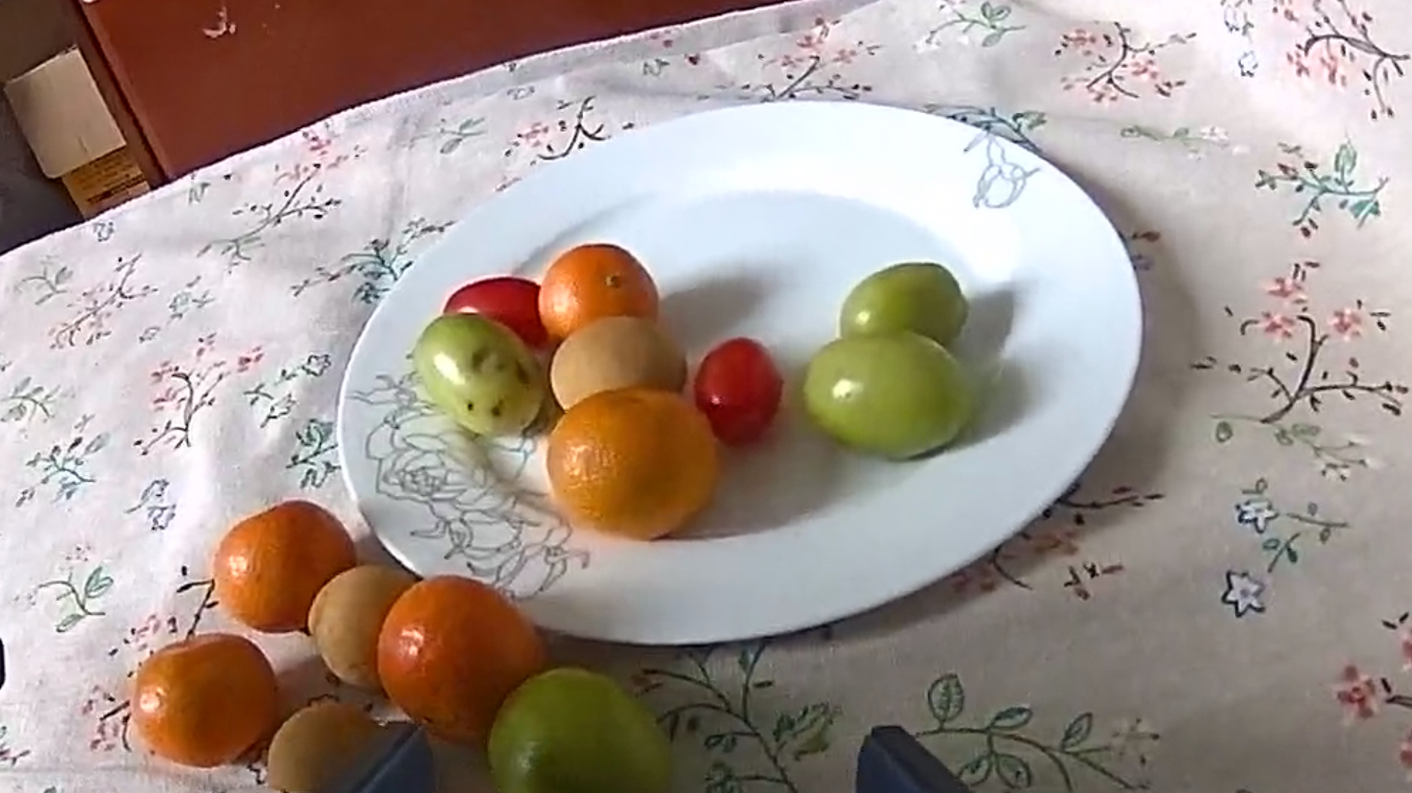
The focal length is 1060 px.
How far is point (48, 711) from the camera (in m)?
0.245
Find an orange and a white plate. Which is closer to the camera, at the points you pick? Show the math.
Orange: pixel (626, 457), depth ≈ 21.3 cm
White plate: pixel (767, 208), depth ≈ 30.5 cm
Comparison: 21.3 < 30.5
Answer: orange
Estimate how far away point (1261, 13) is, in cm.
27.2
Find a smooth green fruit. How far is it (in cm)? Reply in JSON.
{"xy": [909, 297], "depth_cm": 23.3}
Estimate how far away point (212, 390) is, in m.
0.319
